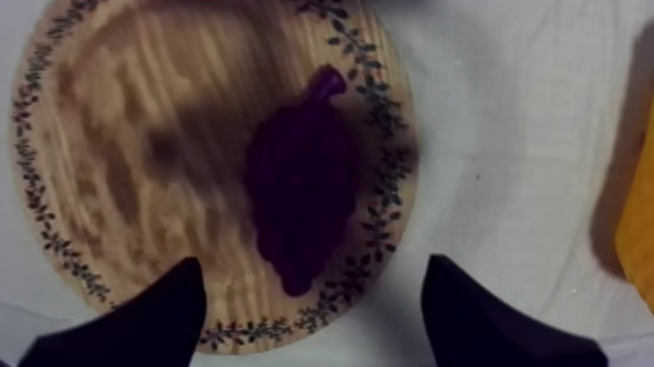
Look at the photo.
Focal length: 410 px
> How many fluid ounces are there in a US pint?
16 fluid ounces
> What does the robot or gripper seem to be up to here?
It seems to be either about to pick up the purple object or to have just set it down.
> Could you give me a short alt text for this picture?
A view from above, past two dark gripper fingers, of items on a white surface.
> point (66, 297) further than 0.1 m from cam
Format: JSON
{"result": true}
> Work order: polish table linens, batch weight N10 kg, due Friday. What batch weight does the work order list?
The work order lists a batch weight of N10 kg.
> Give me the depth of point (172, 18). Measure in m. Format: JSON
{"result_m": 0.230}
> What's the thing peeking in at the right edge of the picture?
Something yellow-orange, only partly visible
